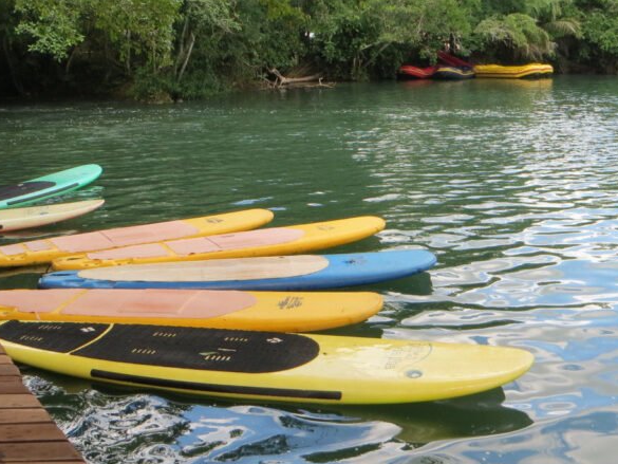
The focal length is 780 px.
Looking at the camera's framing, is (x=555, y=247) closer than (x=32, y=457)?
No

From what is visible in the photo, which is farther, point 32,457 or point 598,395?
point 598,395

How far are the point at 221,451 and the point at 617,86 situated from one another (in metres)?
28.6

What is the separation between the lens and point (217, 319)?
4824 millimetres

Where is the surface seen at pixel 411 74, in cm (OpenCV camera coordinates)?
(464, -712, 3516)

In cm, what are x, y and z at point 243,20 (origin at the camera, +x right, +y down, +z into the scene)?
(-215, -694, 2561)

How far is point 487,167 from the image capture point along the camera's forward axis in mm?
11269

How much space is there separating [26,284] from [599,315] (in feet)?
13.8

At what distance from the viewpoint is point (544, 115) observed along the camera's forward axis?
18417 millimetres

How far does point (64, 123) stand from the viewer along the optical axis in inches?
713

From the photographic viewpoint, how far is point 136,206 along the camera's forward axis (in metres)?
9.01

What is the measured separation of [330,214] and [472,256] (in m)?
2.22

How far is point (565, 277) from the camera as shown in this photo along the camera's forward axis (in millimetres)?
5962

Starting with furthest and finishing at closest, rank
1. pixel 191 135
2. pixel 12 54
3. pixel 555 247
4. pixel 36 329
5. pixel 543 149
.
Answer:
1. pixel 12 54
2. pixel 191 135
3. pixel 543 149
4. pixel 555 247
5. pixel 36 329

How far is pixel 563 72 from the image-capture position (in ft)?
126

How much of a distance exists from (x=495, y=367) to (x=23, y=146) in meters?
12.3

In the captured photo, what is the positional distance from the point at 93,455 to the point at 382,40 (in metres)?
29.1

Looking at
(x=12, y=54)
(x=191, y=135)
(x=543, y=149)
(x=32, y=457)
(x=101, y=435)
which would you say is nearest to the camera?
(x=32, y=457)

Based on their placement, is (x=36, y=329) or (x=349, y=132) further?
(x=349, y=132)

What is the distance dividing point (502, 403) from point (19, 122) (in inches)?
663

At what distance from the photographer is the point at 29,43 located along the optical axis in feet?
82.9

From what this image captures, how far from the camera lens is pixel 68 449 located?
7.95 feet

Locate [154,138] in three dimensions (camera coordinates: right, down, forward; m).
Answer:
(-2.97, -1.80, 15.16)
